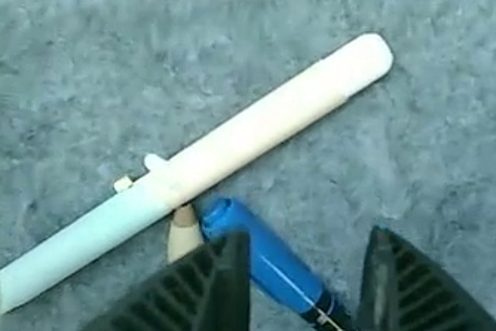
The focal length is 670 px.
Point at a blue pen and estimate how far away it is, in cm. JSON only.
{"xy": [290, 287], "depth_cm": 18.8}
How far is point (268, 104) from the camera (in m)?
0.169
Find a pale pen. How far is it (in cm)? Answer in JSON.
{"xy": [253, 126], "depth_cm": 17.0}
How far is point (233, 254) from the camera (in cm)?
12.0
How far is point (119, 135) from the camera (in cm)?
18.1
